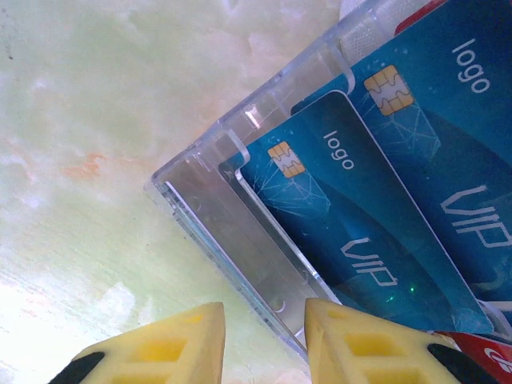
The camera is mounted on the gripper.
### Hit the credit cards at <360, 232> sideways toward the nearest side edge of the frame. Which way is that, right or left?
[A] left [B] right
[B]

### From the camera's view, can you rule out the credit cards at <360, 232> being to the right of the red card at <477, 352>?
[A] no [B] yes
[B]

